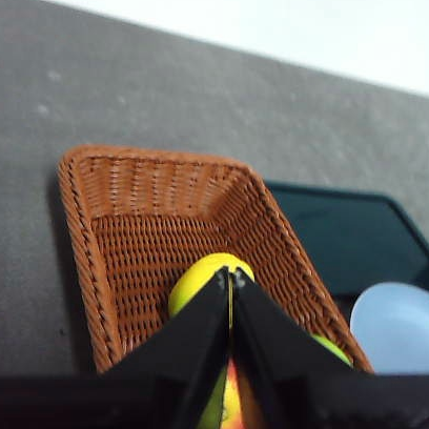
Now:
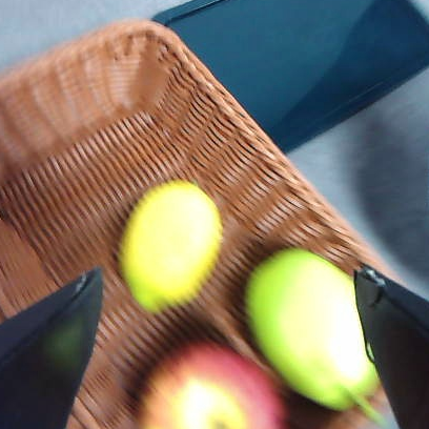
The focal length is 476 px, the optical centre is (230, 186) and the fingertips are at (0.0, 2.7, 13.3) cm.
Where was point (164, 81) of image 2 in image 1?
[241, 205]
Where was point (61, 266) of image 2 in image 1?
[119, 283]
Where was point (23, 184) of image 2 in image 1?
[116, 221]
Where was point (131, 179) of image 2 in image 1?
[192, 257]
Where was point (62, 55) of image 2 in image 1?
[185, 156]
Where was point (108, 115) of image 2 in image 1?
[190, 215]
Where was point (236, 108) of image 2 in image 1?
[290, 233]
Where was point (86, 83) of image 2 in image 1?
[189, 184]
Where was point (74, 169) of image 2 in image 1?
[153, 230]
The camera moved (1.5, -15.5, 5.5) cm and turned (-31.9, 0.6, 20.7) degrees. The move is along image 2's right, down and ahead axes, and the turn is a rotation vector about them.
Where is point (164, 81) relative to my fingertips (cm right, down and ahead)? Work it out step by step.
Match in image 1: (241, 205)
Lens distortion: small
With the camera's turn undone = (241, 205) rotated by (31.9, -0.6, -20.7) degrees = (191, -83)
Shift in y = -83 − 81 = -164 px
Pixels from centre = -83 − 186 = -269 px
Depth = (focal length × move down − pixels from centre × move ahead) ÷ shift = (476 × (-15.5) − (-269) × 5.5) ÷ (-164) = (-7378 − (-1479.5)) ÷ (-164) = -5898.5 ÷ (-164) = 36.0 cm
Right of the camera = (x − centre x) × depth ÷ focal length = (164 − 230) × 36.0 ÷ 476 = -5.0 cm
Down from the camera = (y − centre y) × depth ÷ focal length = (81 − 186) × 36.0 ÷ 476 = -7.9 cm
From the fingertips = (right, down, depth) − fingertips = (-5.0, -7.9, 36.0) − (0.0, 2.7, 13.3) = (-5.0, -10.6, 22.7) cm
Between the fingers? no
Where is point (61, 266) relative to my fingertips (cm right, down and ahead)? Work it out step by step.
Match in image 1: (119, 283)
Lens distortion: small
With the camera's turn undone = (119, 283) rotated by (31.9, -0.6, -20.7) degrees = (105, 52)
Shift in y = 52 − 266 = -214 px
Pixels from centre = 52 − 186 = -134 px
Depth = (focal length × move down − pixels from centre × move ahead) ÷ shift = (476 × (-15.5) − (-134) × 5.5) ÷ (-214) = (-7378 − (-737)) ÷ (-214) = -6641 ÷ (-214) = 31.0 cm
Right of the camera = (x − centre x) × depth ÷ focal length = (61 − 230) × 31.0 ÷ 476 = -11.0 cm
Down from the camera = (y − centre y) × depth ÷ focal length = (266 − 186) × 31.0 ÷ 476 = 5.2 cm
From the fingertips = (right, down, depth) − fingertips = (-11.0, 5.2, 31.0) − (0.0, 2.7, 13.3) = (-11.0, 2.5, 17.7) cm
Between the fingers? no
